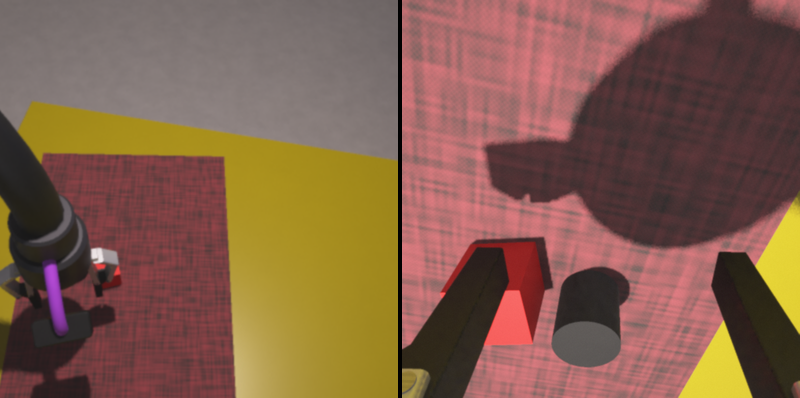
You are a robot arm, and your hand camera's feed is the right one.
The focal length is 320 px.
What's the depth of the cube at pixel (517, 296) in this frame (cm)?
about 13.5 cm

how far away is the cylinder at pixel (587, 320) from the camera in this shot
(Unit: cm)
about 14.3 cm

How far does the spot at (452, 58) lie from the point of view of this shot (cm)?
about 12.2 cm

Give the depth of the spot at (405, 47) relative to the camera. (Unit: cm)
about 12.1 cm

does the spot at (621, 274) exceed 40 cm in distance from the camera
no

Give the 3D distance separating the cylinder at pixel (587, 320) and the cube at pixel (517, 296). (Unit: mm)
about 33 mm

